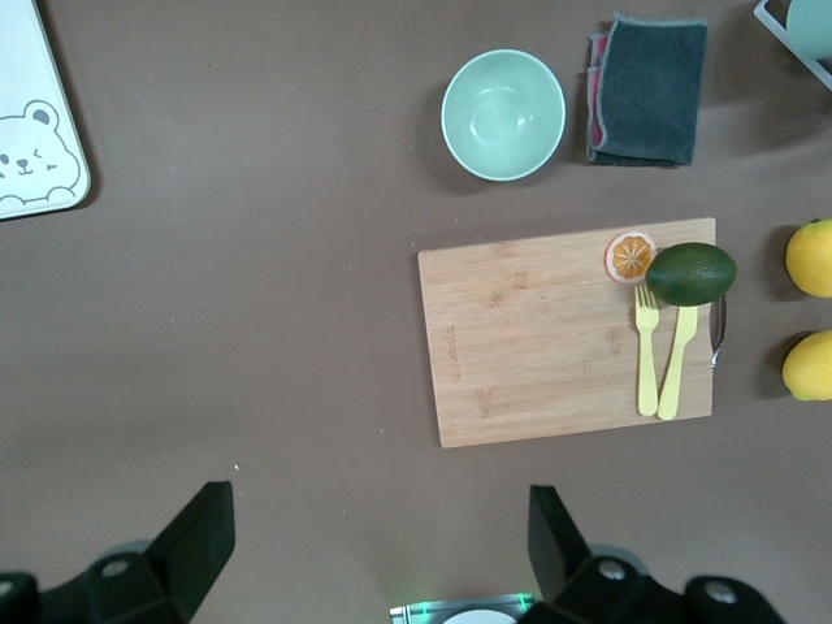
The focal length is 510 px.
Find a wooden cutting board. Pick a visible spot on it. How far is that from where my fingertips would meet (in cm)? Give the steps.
Where the fingertips would meet: pixel (386, 497), depth ≈ 16.4 cm
Wooden cutting board: pixel (533, 337), depth ≈ 58.0 cm
Ahead = object depth − fingertip depth = 58.0 − 16.4 = 41.6 cm
Right of the fingertips ≈ 14.2 cm
Down from the fingertips ≈ -3.3 cm
Distance = √(ahead² + right² + down²) = √(41.6² + 14.2² + (-3.3)²) = 44.1 cm
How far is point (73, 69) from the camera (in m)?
0.524
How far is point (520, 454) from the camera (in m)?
0.626
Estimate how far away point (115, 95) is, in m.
0.530
